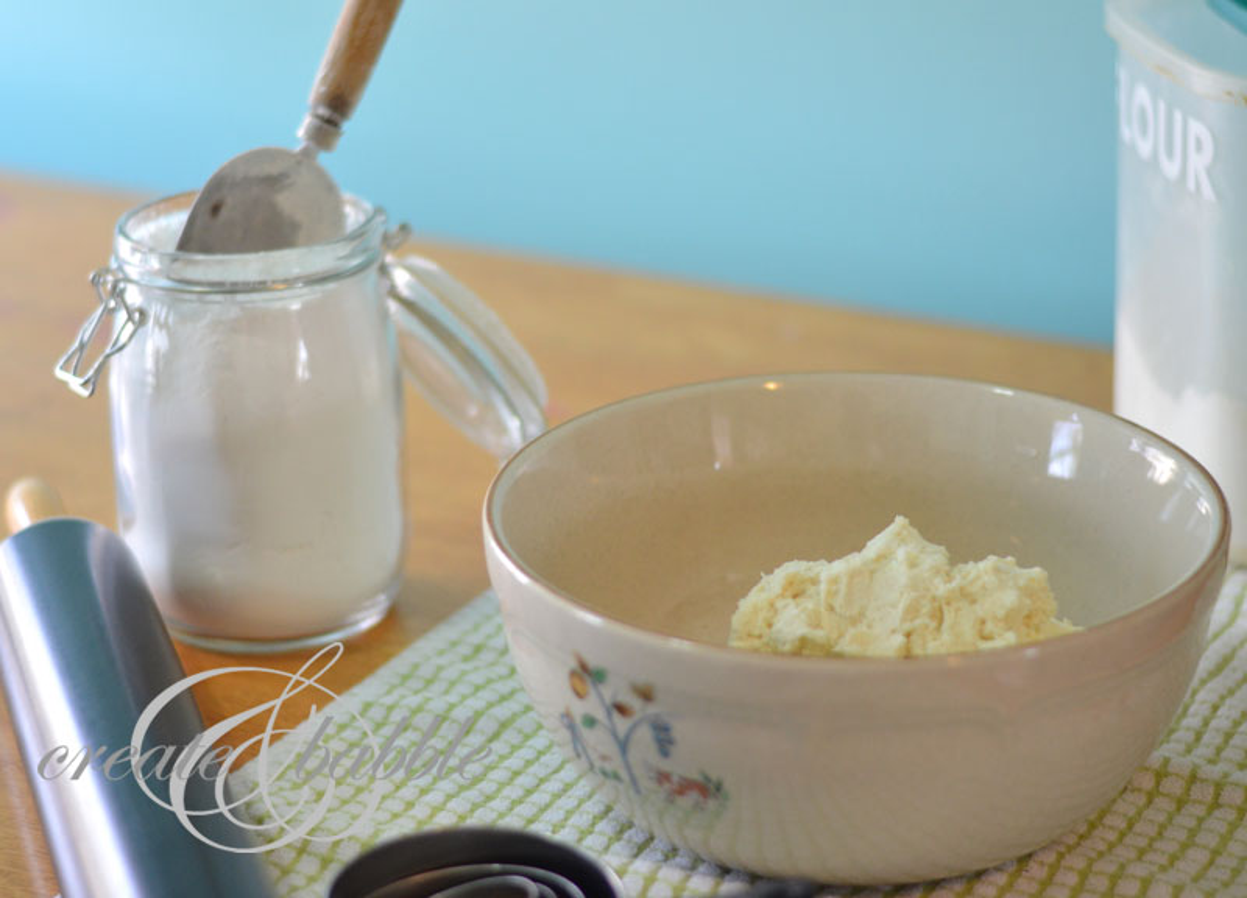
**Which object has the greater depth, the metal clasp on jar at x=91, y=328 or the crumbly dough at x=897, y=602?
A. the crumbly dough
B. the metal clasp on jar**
B.

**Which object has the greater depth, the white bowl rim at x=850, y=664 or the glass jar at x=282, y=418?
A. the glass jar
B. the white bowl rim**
A.

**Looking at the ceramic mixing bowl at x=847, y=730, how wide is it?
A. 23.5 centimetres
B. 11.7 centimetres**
A.

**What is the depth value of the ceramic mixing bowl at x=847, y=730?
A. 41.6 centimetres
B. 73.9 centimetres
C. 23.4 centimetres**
B.

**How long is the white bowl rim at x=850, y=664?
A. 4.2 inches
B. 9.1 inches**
B.

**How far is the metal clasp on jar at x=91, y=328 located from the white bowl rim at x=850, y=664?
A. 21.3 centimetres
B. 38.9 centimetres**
B.

